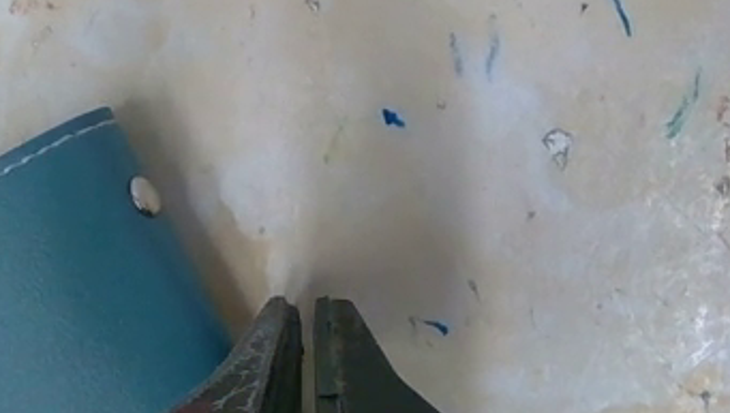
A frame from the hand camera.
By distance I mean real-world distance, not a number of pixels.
Could you work out the distance between the spot at (x=724, y=56) and the spot at (x=191, y=245)? No need to be exact. Write numbers in words.
Nine centimetres

The spot at (x=621, y=358) nearer to the lens than the spot at (x=365, y=373)?
No

I want to know how far the spot at (x=131, y=326) is from the camera. No need to be exact. Write numbers in words.
Fourteen centimetres

Could you estimate how far the spot at (x=713, y=118) is from the camera? No need to be exact. Write numbers in words.
Fourteen centimetres

What's the camera depth reading for the spot at (x=208, y=46)? No need to be exact. Write numbers in words.
Fifteen centimetres

Range to the spot at (x=191, y=245)? No need to be exact. Write numbers in words.
Fifteen centimetres

